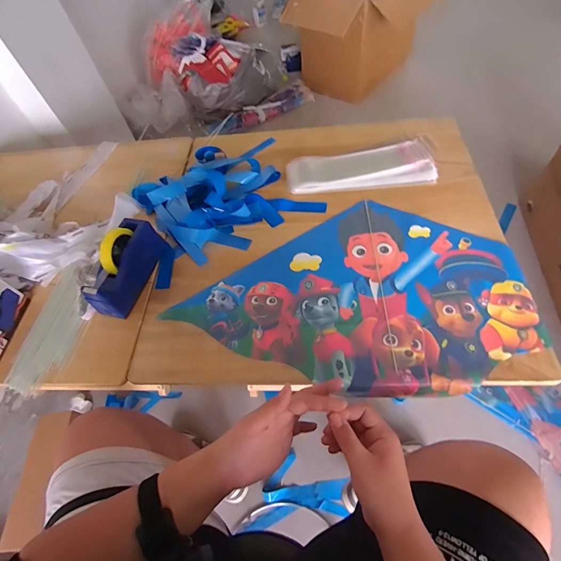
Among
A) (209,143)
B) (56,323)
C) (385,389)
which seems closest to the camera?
(385,389)

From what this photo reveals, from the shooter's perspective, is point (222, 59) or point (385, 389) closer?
point (385, 389)

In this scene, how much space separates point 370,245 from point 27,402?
1230mm

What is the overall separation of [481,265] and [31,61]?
1562mm

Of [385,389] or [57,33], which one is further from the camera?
[57,33]

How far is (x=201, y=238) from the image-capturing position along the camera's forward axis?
0.788m

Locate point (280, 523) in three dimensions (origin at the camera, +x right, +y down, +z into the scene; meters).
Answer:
(0.001, 0.647, 0.885)

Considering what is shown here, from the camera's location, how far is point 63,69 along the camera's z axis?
4.156 ft

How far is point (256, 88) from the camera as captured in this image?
5.963 feet

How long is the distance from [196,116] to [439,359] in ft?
5.923

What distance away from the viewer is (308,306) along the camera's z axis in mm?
676

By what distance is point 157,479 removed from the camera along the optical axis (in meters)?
0.377

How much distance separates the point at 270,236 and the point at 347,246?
180 mm

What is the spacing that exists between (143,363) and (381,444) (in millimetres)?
474

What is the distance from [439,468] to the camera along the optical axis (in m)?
0.487

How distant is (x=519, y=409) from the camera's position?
0.992 metres

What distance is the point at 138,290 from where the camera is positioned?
2.367 ft

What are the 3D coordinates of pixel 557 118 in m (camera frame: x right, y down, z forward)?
(1.680, -0.982, 2.015)

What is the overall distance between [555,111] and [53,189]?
8.808 feet

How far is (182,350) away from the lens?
65.6 centimetres

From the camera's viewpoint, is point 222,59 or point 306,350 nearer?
point 306,350

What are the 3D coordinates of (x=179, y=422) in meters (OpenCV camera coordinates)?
(-0.326, 0.461, 1.079)

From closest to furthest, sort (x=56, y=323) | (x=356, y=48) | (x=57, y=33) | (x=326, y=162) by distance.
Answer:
(x=56, y=323)
(x=326, y=162)
(x=57, y=33)
(x=356, y=48)
